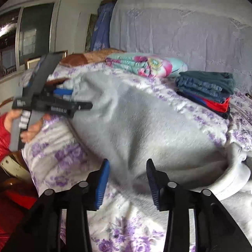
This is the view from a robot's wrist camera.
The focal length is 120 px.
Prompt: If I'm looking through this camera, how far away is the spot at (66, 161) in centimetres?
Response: Around 15.8 cm.

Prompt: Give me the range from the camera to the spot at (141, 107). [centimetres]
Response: I'd estimate 23.0 cm.

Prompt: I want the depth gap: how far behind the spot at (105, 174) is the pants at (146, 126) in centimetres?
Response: My estimate is 10.0 cm.

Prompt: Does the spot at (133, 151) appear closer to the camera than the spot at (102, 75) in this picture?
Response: yes

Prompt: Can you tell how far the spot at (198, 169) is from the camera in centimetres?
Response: Estimated at 14.4 cm.

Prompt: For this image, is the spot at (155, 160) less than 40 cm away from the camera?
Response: yes

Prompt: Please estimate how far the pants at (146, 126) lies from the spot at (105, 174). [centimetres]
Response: Best guess: 12.1 cm.

